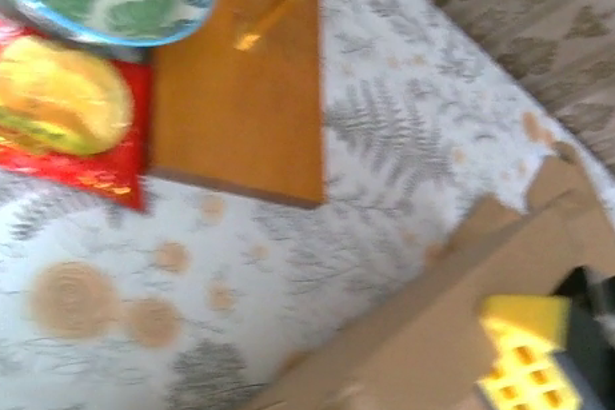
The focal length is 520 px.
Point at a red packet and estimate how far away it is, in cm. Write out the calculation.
Location: (31, 106)
Edges: (21, 172), (57, 43)
Span in pixels = √((57 - 21)² + (172 - 43)²) = 134 px
Physical span ≈ 6.8 cm
Distance = focal length × physical span / span in pixels = 520 × 6.8 / 134 = 26.4 cm
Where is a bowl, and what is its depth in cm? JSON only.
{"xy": [96, 3], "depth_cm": 28.2}
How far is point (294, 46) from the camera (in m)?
0.365
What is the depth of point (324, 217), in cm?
38.3
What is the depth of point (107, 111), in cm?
27.1
